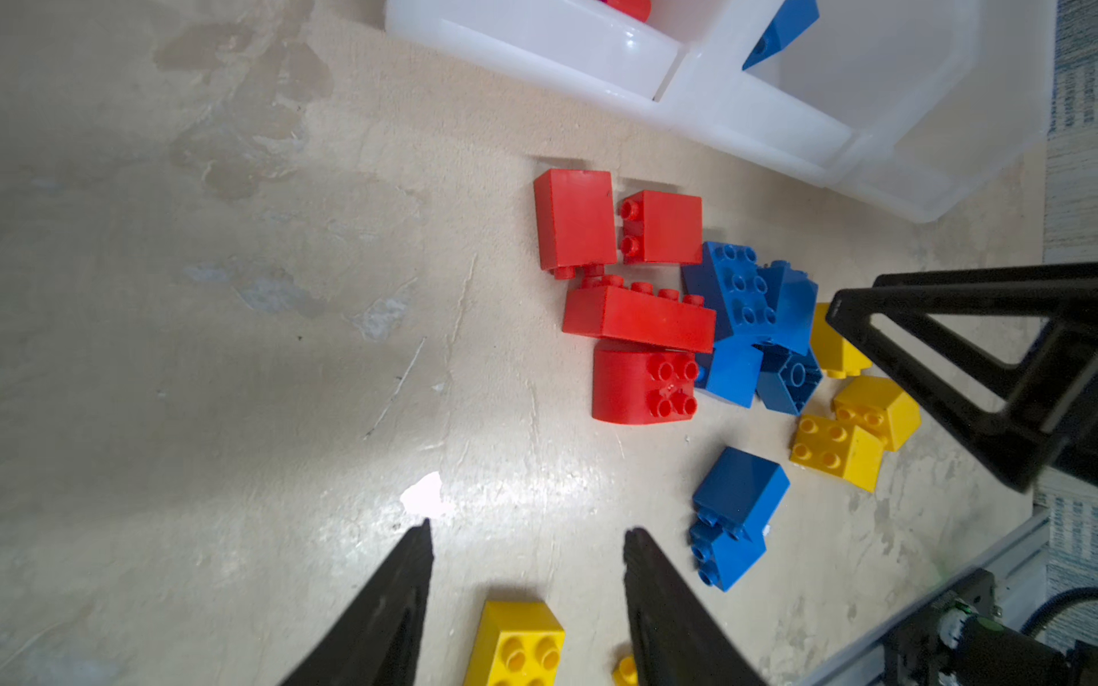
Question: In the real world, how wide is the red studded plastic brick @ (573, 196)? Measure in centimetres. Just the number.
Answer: 3.5

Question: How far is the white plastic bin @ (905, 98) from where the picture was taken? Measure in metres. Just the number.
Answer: 0.186

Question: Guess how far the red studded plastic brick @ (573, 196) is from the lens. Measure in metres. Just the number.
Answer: 0.166

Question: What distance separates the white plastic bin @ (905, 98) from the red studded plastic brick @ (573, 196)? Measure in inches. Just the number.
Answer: 6.8

